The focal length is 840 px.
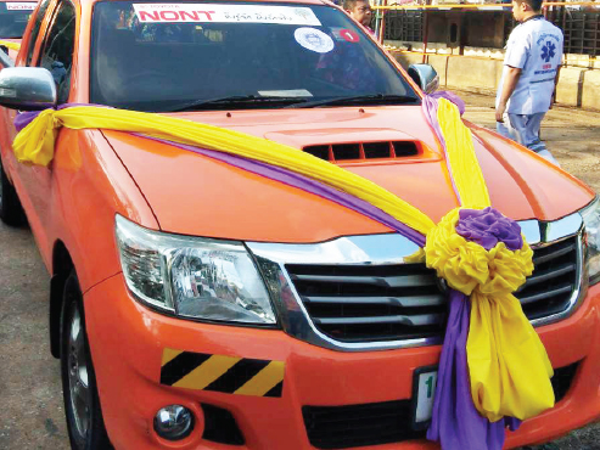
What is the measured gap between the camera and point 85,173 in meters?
2.91

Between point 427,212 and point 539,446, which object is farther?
point 539,446

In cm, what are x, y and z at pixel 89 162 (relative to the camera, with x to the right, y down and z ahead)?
(-74, -22, 291)

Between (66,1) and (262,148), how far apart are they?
2.07m

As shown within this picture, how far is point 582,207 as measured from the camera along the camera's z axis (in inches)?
115

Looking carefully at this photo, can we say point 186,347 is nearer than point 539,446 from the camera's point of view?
Yes

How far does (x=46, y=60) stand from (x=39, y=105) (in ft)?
2.89

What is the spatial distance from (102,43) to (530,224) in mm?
2006

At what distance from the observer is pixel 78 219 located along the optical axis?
286 cm

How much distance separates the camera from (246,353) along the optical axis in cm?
225

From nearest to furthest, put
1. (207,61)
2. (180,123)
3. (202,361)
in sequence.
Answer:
(202,361)
(180,123)
(207,61)

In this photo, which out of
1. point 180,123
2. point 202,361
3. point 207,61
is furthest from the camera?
point 207,61

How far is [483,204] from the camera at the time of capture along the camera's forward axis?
2.64 metres

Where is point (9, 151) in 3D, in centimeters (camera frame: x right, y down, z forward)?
(-179, -45, 505)

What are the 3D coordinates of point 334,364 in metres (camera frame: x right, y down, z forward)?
(0.09, 0.38, 2.29)

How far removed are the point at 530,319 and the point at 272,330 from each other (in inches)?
31.6

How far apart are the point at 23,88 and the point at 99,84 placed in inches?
12.1

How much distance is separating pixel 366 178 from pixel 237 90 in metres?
1.06

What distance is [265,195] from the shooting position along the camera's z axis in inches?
101

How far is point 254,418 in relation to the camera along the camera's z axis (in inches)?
89.7

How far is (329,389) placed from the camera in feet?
7.53

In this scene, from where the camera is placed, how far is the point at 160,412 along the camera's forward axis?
2313mm

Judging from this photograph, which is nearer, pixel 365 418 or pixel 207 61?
pixel 365 418
